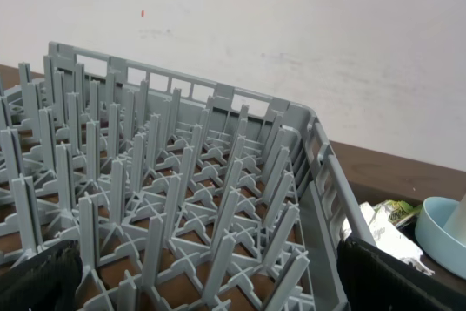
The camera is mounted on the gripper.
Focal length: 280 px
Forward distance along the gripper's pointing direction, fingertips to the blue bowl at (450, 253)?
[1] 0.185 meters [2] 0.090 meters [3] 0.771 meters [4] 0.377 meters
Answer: 1
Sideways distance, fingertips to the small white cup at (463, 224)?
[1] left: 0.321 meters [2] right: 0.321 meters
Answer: 2
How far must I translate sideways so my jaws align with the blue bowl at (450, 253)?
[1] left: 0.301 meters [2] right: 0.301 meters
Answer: 2
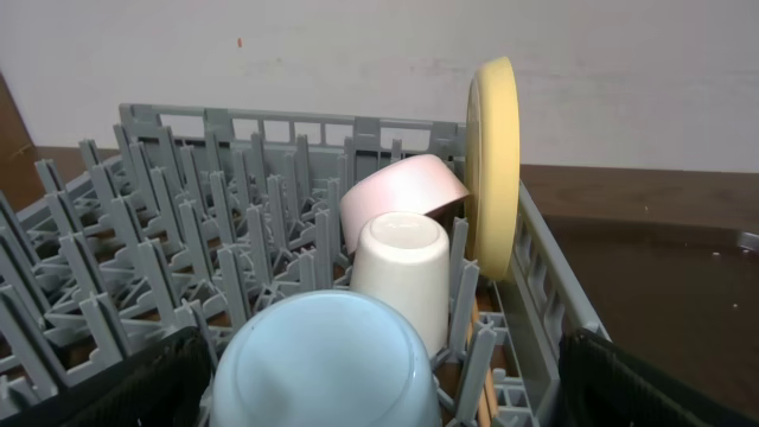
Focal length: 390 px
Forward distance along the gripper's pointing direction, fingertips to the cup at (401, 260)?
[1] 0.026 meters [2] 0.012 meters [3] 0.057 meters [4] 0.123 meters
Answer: 4
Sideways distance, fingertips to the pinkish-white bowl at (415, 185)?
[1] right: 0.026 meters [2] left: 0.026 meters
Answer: 1
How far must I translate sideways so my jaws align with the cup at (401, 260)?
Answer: right: 0.012 meters
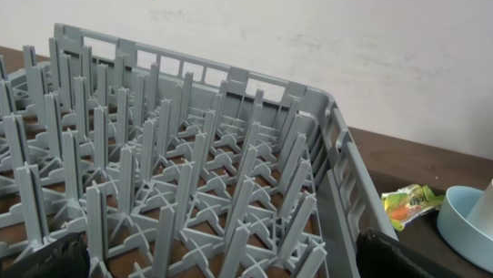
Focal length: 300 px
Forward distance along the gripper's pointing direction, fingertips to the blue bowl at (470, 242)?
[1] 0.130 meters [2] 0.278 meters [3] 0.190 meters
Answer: 3
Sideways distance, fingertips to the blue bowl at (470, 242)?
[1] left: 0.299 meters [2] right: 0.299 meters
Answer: 2
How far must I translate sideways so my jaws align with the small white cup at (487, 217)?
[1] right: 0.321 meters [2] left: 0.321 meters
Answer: 1
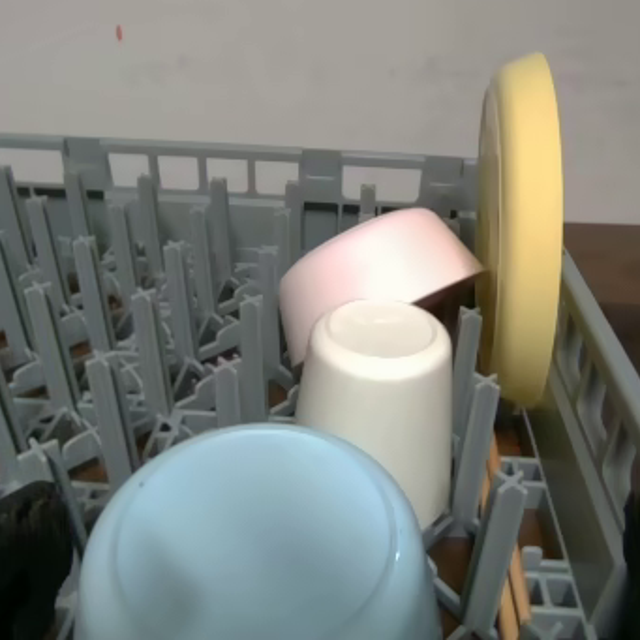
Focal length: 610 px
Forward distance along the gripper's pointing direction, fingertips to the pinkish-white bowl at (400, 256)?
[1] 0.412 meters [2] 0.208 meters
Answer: 2
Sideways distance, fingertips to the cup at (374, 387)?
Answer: right: 0.012 meters
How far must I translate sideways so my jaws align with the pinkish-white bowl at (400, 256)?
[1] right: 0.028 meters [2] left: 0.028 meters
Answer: 1
